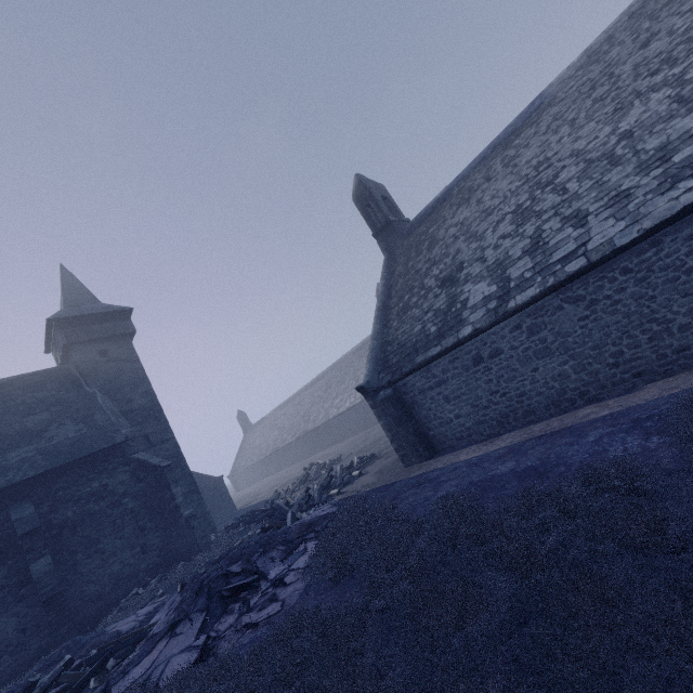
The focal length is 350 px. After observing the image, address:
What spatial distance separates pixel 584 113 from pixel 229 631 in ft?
51.8

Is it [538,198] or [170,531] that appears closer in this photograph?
[538,198]

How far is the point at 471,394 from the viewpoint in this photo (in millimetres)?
10234

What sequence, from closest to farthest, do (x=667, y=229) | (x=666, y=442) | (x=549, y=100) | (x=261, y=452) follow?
(x=666, y=442)
(x=667, y=229)
(x=549, y=100)
(x=261, y=452)

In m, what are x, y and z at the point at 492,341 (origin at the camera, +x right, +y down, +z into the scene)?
(3.98, -0.13, 9.47)

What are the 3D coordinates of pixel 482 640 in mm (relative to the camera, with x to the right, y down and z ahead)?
(1233, 2668, 3145)

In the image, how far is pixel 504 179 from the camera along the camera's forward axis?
1188 centimetres

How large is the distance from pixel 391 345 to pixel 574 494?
8884mm

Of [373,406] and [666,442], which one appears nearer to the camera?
[666,442]

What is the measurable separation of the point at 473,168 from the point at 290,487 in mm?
20637

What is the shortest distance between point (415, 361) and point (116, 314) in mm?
20145

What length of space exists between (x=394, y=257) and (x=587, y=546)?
47.4 ft

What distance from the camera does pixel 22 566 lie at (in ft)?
44.4

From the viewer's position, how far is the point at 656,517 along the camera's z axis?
3.44m

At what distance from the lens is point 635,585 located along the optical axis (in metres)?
2.81

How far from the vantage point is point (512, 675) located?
2848mm

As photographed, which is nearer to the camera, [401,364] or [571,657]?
[571,657]

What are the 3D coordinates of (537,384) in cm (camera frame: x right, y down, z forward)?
(495, 99, 897)

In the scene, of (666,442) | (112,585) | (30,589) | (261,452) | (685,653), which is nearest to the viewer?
(685,653)

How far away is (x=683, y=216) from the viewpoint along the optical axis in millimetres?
6441

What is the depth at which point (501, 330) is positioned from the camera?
9.23 metres

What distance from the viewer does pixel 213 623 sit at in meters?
7.57

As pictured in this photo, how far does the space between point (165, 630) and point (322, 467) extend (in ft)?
51.4
